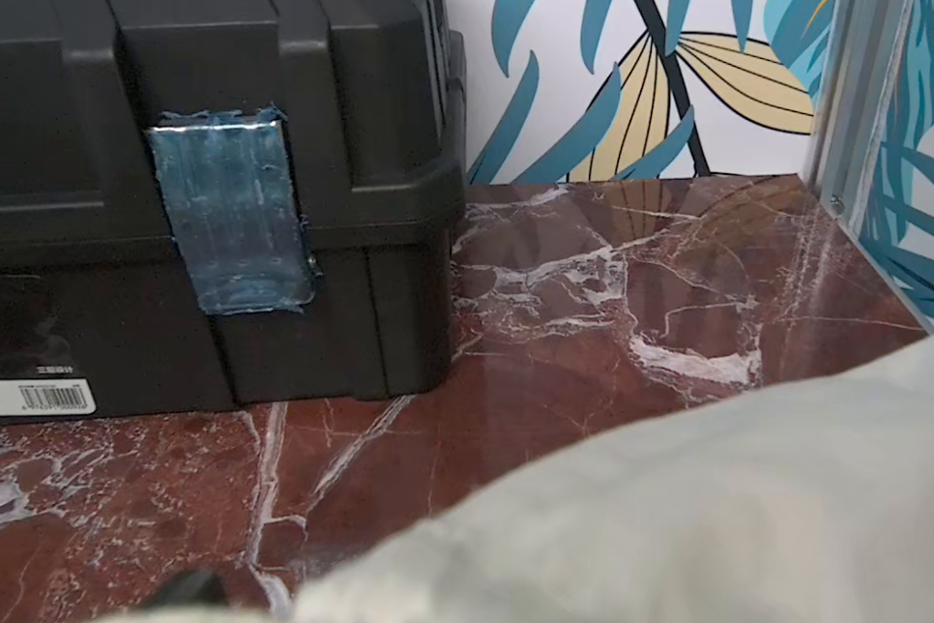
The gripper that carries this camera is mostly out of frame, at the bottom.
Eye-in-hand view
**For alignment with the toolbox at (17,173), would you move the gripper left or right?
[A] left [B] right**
A

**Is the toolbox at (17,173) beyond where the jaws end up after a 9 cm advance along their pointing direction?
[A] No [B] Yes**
B

